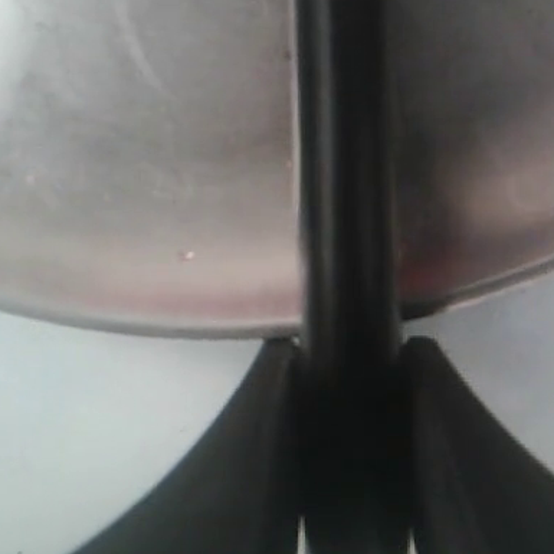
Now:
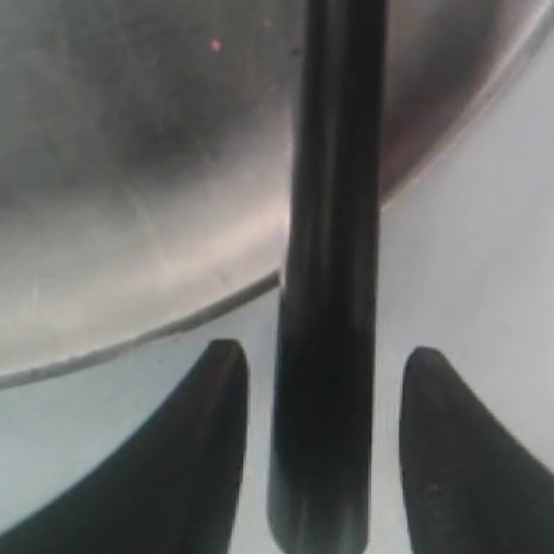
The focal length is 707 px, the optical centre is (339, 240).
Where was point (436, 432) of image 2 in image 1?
on the gripper
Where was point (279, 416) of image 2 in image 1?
on the gripper
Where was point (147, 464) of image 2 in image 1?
on the gripper
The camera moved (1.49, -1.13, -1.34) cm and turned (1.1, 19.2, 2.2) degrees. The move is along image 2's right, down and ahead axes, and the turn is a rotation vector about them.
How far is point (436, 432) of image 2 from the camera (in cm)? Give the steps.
Same point in image 1: it moves with the camera, so can't triangulate
Estimated depth ≈ 9.5 cm
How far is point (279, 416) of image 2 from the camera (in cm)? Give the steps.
Same point in image 1: it moves with the camera, so can't triangulate
Estimated depth ≈ 11.1 cm
